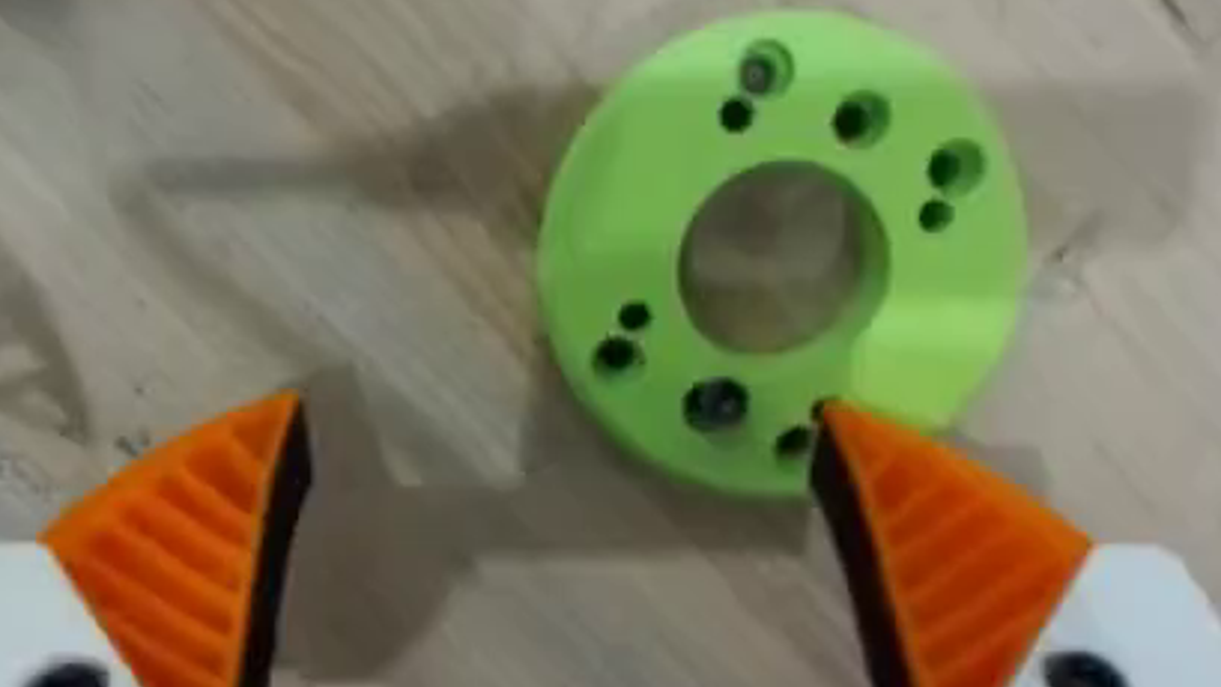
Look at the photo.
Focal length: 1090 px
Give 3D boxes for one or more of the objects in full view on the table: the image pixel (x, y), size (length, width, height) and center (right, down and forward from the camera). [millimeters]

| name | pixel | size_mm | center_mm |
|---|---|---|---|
| green plastic object | [935, 309] | [86, 82, 21] | [30, -17, 209] |

